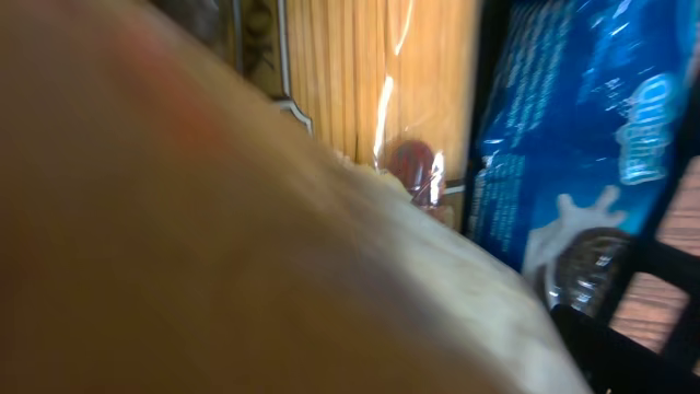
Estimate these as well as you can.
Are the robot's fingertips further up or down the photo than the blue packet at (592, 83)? down
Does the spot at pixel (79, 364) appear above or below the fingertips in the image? below
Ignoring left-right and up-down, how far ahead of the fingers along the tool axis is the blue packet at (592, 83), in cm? 2.6 centimetres
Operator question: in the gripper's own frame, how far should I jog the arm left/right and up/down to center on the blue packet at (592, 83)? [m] 0.064 metres right; 0.058 metres up
